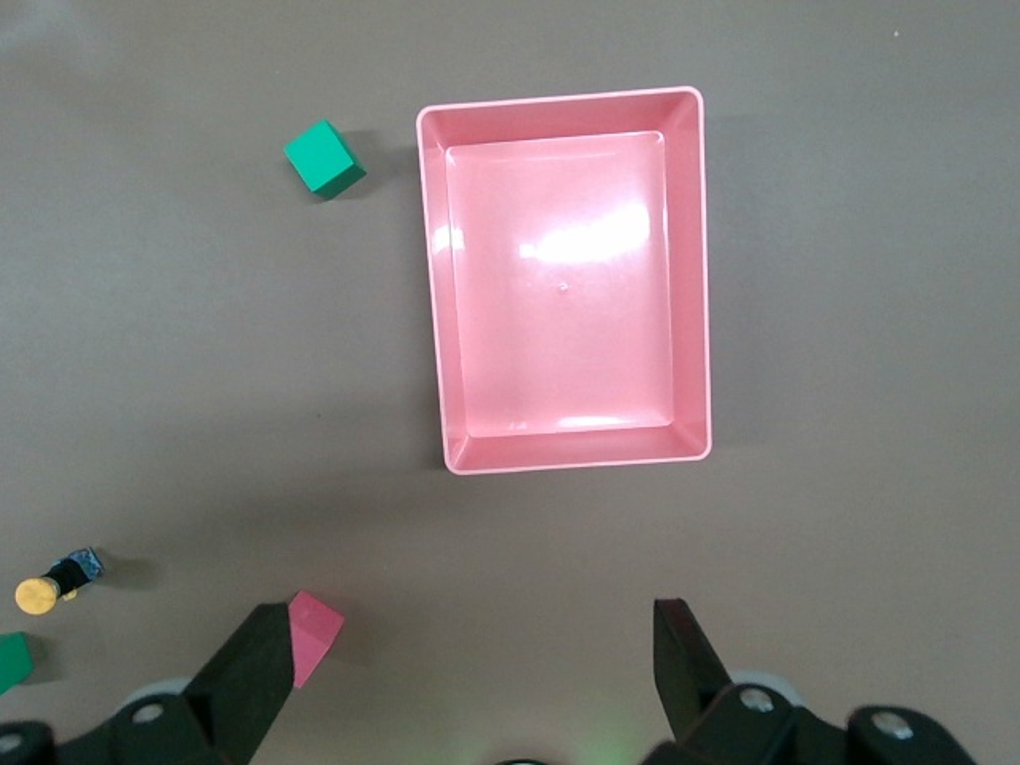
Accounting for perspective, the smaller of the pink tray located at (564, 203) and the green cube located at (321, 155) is the green cube.
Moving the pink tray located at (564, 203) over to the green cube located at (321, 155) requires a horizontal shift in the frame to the left.
